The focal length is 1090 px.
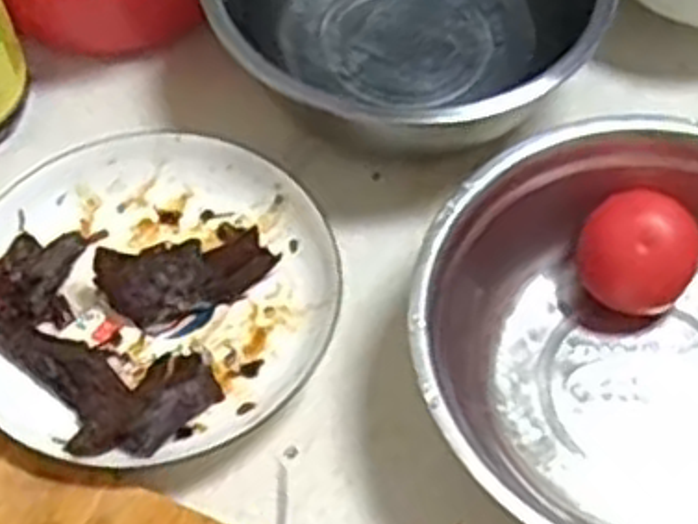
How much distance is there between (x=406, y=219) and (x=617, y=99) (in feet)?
0.580

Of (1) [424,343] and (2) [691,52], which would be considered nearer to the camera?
(1) [424,343]

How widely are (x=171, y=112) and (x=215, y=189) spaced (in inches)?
3.40

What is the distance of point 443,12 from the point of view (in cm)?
71.6

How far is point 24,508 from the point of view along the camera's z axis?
1.769 feet

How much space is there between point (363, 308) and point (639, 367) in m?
0.156

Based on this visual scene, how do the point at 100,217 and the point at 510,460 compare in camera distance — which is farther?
the point at 100,217

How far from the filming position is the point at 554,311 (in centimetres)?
61.4

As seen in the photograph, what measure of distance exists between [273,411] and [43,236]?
0.170 m

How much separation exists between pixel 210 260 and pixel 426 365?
0.521 feet

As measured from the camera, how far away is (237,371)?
1.931 feet

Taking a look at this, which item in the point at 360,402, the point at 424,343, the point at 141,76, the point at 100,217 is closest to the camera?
the point at 424,343

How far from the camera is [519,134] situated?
26.46 inches

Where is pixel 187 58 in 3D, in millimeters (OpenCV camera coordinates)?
(-107, -136, 729)

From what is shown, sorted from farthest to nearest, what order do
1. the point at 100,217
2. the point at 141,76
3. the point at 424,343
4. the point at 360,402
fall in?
the point at 141,76, the point at 100,217, the point at 360,402, the point at 424,343

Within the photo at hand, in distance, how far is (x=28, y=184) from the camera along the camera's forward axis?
24.76 inches

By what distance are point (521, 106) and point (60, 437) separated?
1.070 ft

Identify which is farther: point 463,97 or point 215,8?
point 463,97

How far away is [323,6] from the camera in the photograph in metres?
0.716

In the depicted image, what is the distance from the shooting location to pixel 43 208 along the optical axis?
0.632 metres

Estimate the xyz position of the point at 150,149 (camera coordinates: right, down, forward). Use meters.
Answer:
(-0.116, -0.066, 0.644)

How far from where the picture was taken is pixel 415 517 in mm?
552

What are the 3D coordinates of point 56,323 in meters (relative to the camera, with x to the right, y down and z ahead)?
(-0.158, 0.033, 0.603)
